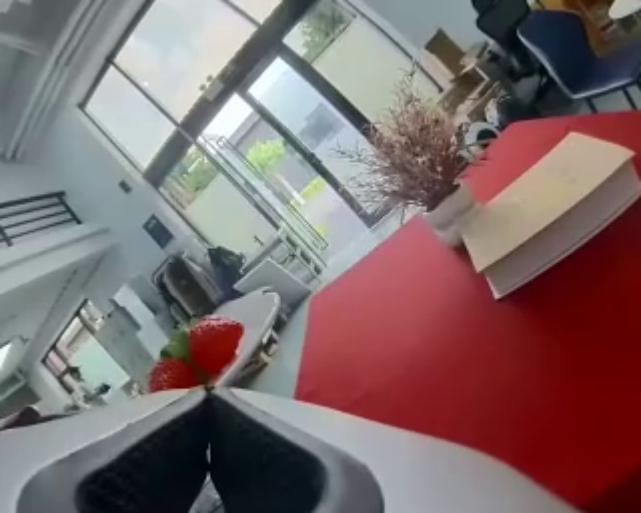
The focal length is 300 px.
Of the spot at pixel (335, 139) and the spot at pixel (91, 327), which one is farther from the camera?
Answer:
the spot at pixel (91, 327)
Is the spot at pixel (343, 21) at a shallower depth than the spot at pixel (321, 347)? True or false?
Answer:
false
How far into the scene is the spot at pixel (361, 245), counting from the camera?
Answer:
12.1 feet
Tell me the distance from the camera to the spot at pixel (143, 1).
Answer:
9.5 feet
Let me know the depth of the spot at pixel (127, 49).
Answer:
10.5 feet
how far apart the spot at pixel (335, 139) and the spot at pixel (343, 21)
Answer:
4.8 feet
